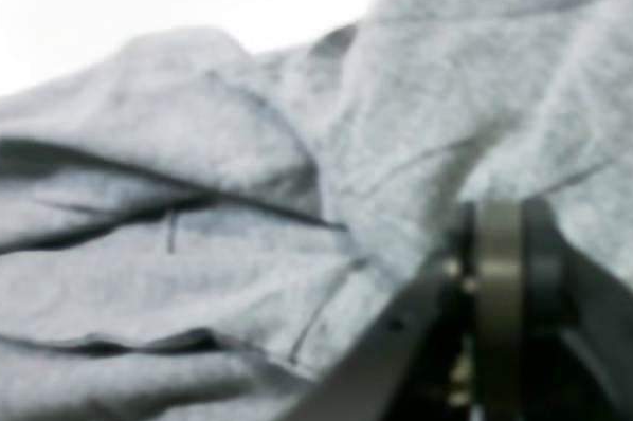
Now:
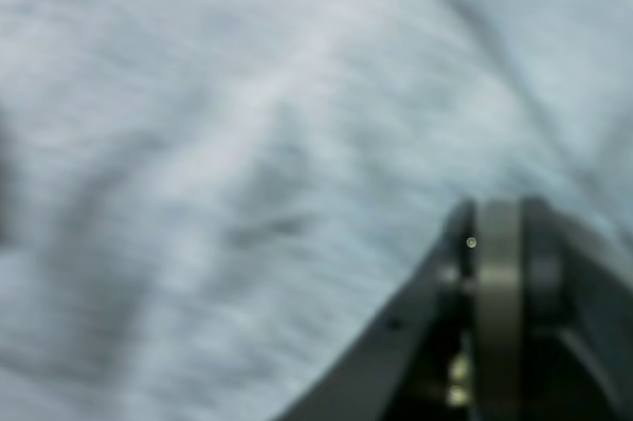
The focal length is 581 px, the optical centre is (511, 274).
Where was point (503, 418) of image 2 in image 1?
on the gripper
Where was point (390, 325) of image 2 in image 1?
on the gripper
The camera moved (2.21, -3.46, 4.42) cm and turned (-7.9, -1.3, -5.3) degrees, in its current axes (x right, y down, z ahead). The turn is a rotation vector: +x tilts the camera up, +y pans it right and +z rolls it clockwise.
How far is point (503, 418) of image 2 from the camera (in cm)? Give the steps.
In image 1: it moves with the camera, so can't triangulate
Depth by eye ≈ 10.2 cm
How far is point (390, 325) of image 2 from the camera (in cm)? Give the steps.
In image 1: it moves with the camera, so can't triangulate
Depth by eye ≈ 8.5 cm
